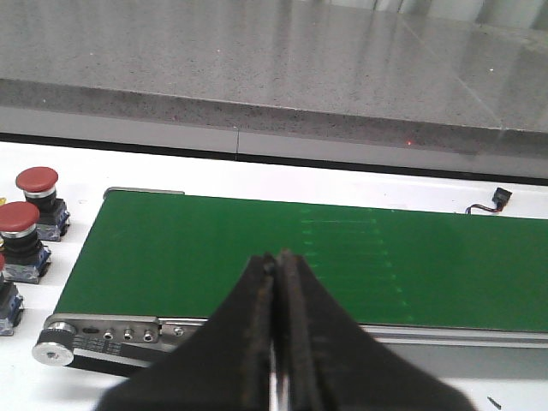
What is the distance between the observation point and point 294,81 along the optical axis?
25.30 inches

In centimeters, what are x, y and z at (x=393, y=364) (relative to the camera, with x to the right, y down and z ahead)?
(1.9, 2.8, 6.6)

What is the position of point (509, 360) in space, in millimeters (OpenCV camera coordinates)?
(226, 167, 406)

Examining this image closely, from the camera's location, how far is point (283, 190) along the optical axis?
57.8cm

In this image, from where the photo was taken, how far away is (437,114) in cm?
60.8

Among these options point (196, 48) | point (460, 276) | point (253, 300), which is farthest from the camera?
point (196, 48)

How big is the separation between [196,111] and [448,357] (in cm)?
41.4

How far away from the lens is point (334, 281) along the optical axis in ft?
1.206

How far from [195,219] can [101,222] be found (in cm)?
8.5

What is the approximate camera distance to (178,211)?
16.30 inches

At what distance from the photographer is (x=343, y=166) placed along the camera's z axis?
2.119 feet

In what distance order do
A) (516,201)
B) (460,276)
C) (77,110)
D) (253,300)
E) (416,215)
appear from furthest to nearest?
(516,201), (77,110), (416,215), (460,276), (253,300)

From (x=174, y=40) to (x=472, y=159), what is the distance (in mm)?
523

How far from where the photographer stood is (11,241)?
377 mm

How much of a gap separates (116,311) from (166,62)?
1.420ft

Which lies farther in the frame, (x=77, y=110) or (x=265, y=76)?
(x=265, y=76)

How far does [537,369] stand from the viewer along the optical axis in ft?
1.316

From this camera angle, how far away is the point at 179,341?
12.73 inches

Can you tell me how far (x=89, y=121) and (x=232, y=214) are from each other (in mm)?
292

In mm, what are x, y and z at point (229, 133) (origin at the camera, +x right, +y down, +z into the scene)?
(-66, -77, 602)

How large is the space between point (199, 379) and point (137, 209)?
37.1 centimetres

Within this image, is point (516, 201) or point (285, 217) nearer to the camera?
point (285, 217)
